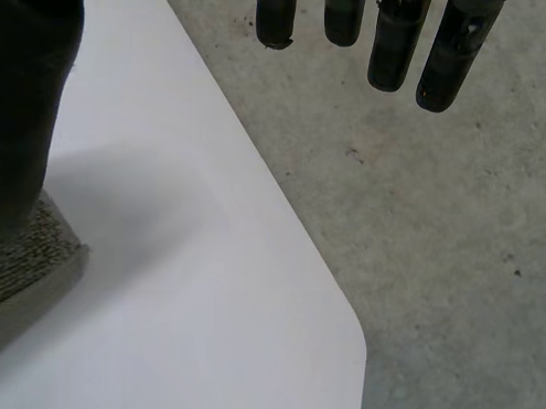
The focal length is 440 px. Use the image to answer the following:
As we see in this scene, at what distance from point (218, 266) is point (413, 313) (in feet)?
1.139

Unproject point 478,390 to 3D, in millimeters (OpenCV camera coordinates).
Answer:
(284, 258, 611)

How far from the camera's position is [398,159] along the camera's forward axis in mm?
561

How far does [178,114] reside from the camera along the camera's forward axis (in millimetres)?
458

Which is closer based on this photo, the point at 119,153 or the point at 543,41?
the point at 119,153

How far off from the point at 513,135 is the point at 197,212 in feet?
1.234

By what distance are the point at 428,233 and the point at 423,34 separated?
9.71 inches

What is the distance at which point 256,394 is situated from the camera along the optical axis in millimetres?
337

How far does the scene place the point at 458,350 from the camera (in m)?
0.604

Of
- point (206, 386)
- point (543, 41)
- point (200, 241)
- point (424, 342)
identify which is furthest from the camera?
point (424, 342)

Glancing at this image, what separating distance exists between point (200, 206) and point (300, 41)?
283 mm

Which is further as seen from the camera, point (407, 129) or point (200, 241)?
point (407, 129)

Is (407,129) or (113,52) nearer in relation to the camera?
(113,52)

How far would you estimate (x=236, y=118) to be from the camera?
568 millimetres

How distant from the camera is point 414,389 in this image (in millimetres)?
643

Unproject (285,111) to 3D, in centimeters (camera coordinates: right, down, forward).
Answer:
(1.6, -12.6, 59.3)

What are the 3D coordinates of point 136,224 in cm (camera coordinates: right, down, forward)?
(-10.4, 1.5, 32.7)

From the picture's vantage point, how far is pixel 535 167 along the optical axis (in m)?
0.511

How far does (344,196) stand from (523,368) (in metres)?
0.325

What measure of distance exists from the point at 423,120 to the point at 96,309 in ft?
1.426

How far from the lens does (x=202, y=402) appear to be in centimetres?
29.1

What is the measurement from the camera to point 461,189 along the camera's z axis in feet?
1.789

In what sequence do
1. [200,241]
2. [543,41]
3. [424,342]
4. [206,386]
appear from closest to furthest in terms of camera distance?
[206,386], [200,241], [543,41], [424,342]
